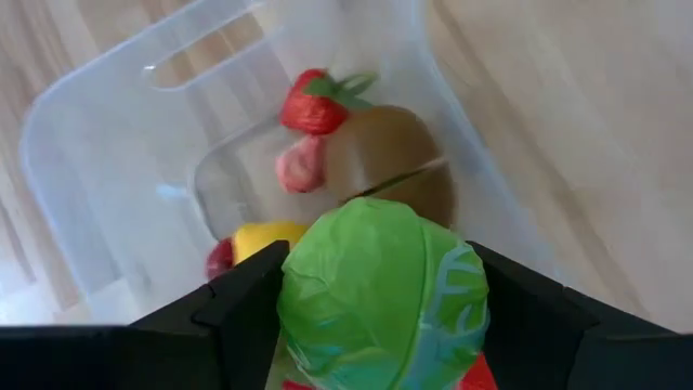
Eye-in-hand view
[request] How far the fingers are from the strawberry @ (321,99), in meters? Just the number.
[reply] 0.080
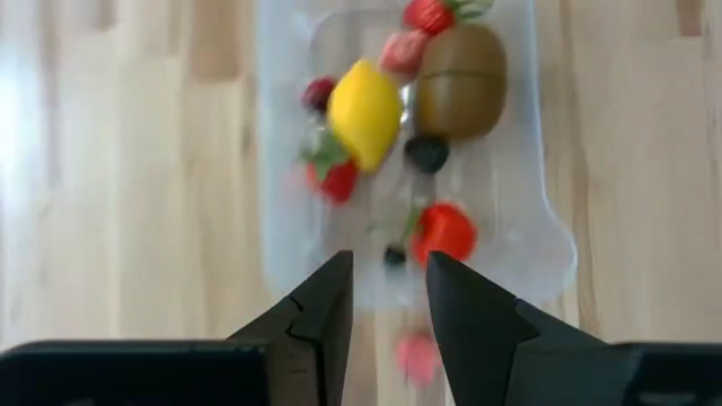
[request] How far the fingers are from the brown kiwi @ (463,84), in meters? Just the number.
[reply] 0.123
